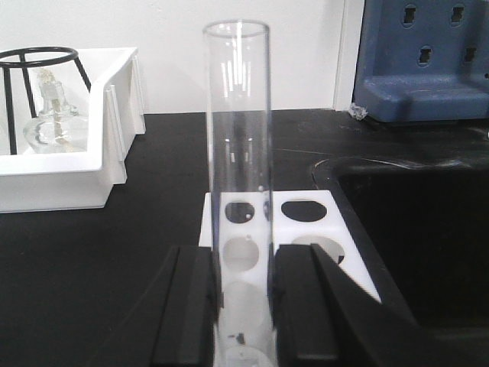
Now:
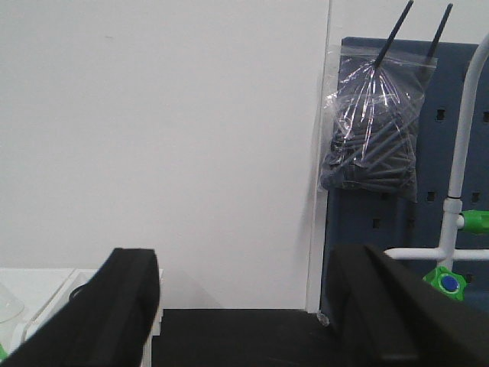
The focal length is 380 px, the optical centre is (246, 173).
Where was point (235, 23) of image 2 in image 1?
out of view
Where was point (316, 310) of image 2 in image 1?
[347, 106]
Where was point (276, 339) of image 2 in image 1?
[297, 133]
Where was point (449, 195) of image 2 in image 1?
out of view
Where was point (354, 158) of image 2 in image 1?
out of view
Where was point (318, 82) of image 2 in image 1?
out of view
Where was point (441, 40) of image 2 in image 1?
out of view
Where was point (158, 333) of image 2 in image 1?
[142, 131]
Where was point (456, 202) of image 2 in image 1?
out of view
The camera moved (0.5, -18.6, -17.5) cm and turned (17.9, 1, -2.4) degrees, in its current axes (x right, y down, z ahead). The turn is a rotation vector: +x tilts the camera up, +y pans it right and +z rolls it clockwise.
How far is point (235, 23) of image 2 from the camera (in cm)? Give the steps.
Same point in image 1: out of view, so can't triangulate
Depth by eye ~ 68.4 cm
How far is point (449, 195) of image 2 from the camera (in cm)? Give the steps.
Same point in image 1: out of view, so can't triangulate
Depth by eye ~ 60.7 cm
